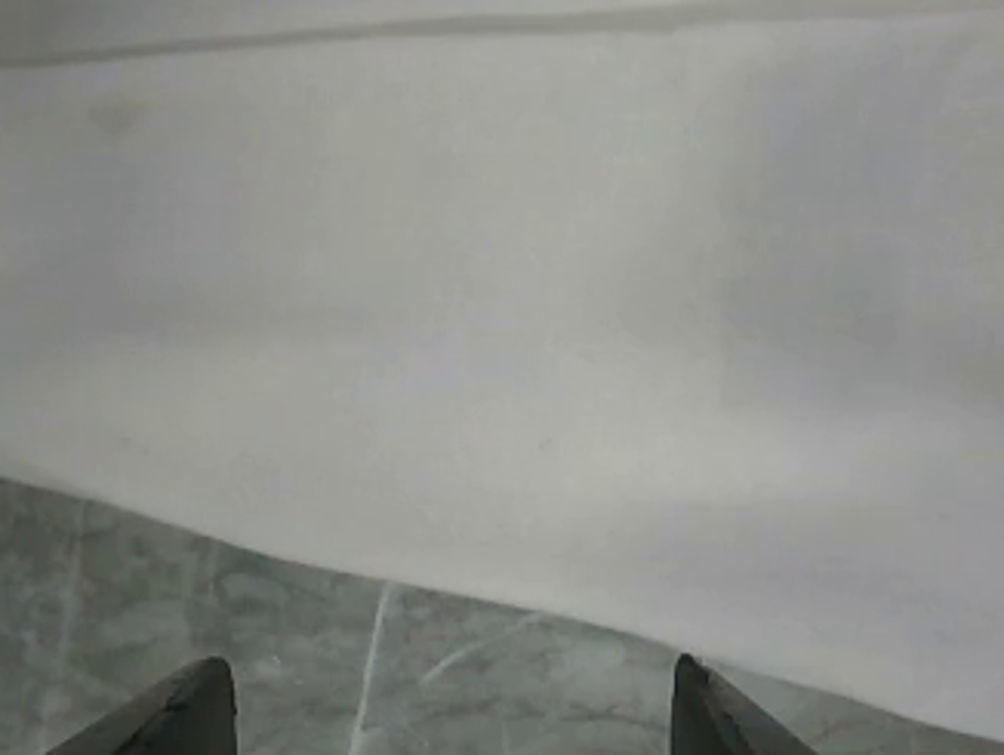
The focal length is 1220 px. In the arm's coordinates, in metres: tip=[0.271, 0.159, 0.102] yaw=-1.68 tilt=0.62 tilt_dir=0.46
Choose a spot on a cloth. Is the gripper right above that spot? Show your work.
Cloth: at (857, 254)
Going straight down, the gripper lands at: (638, 479)
Gap right in the picture ≈ 0.036 m
Gap up in the picture ≈ 0.043 m
Picture right, in the arm's axes = (cos(yaw), sin(yaw)) = (cos(-1.68), sin(-1.68)) = (-0.109, -0.994)
Picture up, in the arm's axes = (-sin(yaw), cos(yaw)) = (0.994, -0.109)
Move = gap right * picture right + gap up * picture up = 0.036 * (-0.109, -0.994) + 0.043 * (0.994, -0.109) = (0.039, -0.040) m
Target = tip + move = (0.271, 0.159) + (0.039, -0.040) = (0.310, 0.119) m
Distance to move = sqrt(0.039^2 + (-0.040)^2) = 0.056 m
Lined up (within 0.02 m)? 0.056 >= 0.02, so no
